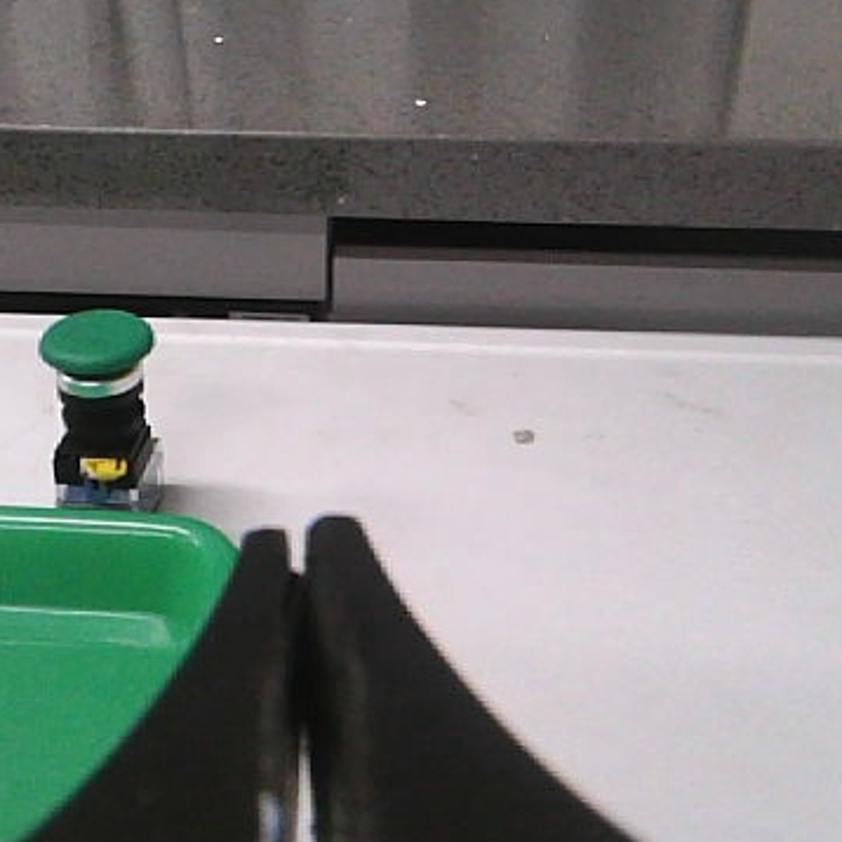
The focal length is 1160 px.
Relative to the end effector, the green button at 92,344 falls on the left.
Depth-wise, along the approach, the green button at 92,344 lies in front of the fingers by 25.6 centimeters.
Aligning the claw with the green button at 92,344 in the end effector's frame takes 7.1 centimeters left and 8.0 centimeters down.
